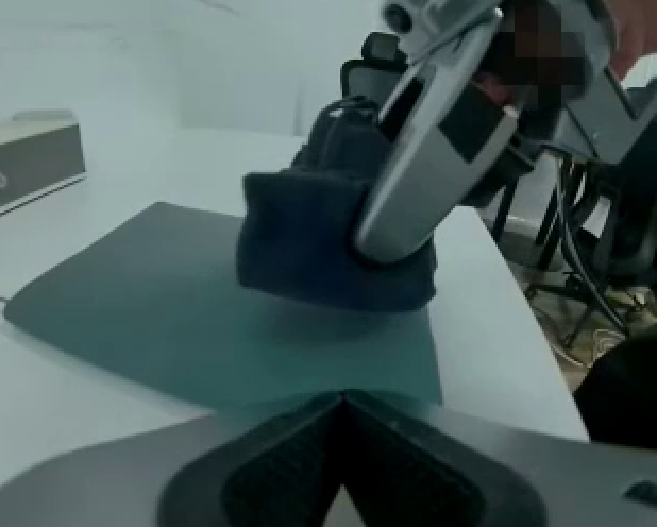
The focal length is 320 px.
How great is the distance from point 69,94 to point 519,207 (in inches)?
103.46

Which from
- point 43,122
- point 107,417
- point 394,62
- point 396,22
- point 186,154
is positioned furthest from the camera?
point 394,62

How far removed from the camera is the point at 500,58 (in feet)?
0.32

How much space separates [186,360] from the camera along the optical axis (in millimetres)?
128

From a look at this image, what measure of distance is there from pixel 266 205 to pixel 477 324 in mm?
131

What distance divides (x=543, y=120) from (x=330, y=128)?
0.10 metres

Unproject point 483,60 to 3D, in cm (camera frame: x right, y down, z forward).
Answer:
(5.7, -7.3, 9.6)

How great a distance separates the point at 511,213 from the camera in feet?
7.37

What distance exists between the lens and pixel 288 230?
11.7 cm

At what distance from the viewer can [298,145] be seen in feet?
1.71

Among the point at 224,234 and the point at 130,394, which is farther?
the point at 224,234

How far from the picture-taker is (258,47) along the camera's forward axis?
2.841 feet

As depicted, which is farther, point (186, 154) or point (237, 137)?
point (237, 137)

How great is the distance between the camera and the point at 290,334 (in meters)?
0.15

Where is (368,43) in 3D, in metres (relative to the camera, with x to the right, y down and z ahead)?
(0.171, -0.938, 1.181)

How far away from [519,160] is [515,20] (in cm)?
8.2

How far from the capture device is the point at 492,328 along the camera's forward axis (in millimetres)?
166

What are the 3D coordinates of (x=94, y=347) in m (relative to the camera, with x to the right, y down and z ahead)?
(-0.104, 0.039, 0.125)

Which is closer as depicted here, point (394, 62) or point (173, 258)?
point (173, 258)

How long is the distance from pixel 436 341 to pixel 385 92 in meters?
1.36

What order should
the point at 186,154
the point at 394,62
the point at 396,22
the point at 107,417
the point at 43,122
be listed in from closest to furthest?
the point at 107,417 → the point at 396,22 → the point at 43,122 → the point at 186,154 → the point at 394,62

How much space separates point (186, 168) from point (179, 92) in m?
0.38

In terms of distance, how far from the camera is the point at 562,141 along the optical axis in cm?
12.1
